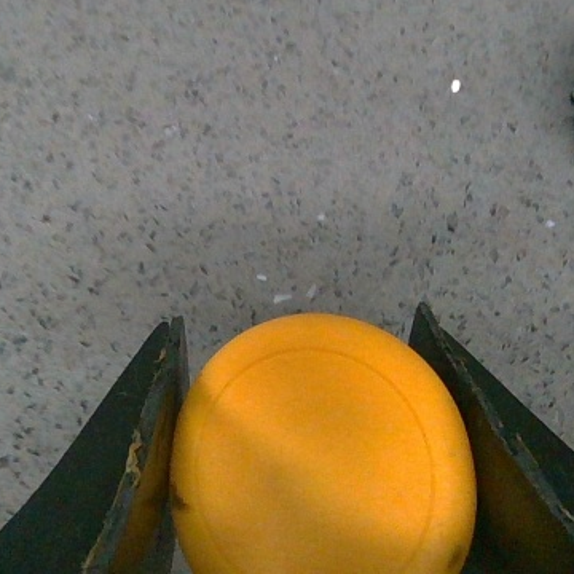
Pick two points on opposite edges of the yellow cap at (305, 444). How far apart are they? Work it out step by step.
Physical size ≈ 3.5 cm
Endpoints: (174, 444), (467, 444)
Apparent size = 467 − 174 = 293 px
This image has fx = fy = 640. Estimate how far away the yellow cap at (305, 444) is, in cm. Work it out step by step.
Depth = focal length × physical size ÷ apparent size = 640 × 3.5 ÷ 293 = 7.6 cm
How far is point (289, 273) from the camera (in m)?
0.174
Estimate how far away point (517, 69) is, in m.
0.200
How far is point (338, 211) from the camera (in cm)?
18.2
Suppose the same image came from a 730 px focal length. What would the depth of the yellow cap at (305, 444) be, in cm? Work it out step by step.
Depth = focal length × physical size ÷ apparent size = 730 × 3.5 ÷ 293 = 8.7 cm
